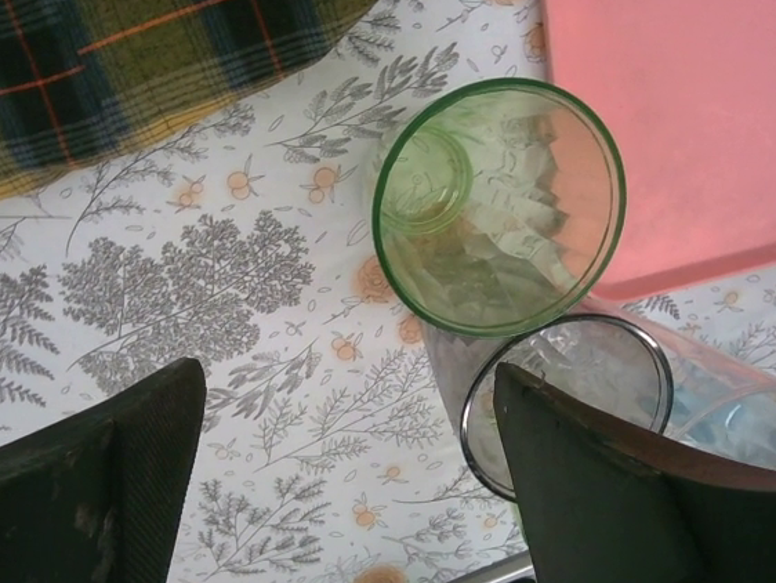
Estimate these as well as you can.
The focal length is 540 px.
Which way should someone move the plaid cloth at (x=39, y=78) so it appears centred left-to-right in the photo, with the camera unchanged?
Answer: right
which way does the plaid cloth at (x=39, y=78) need to move to get to the tray at (x=677, y=57)? left or right?
Answer: right
